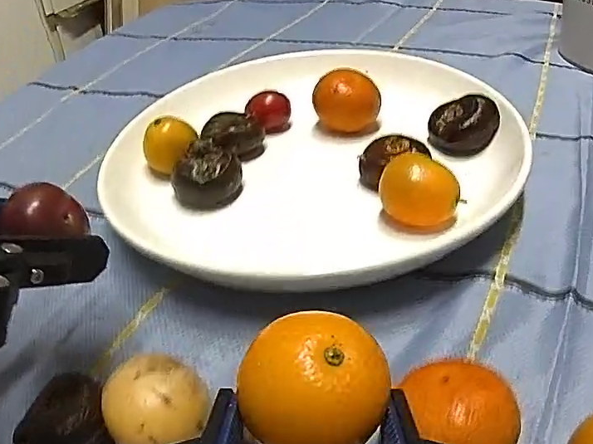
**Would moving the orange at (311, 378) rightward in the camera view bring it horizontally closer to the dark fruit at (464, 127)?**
yes

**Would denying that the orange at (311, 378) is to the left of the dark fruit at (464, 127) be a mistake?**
yes

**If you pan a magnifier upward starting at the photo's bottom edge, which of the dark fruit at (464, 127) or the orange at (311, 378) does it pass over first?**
the orange

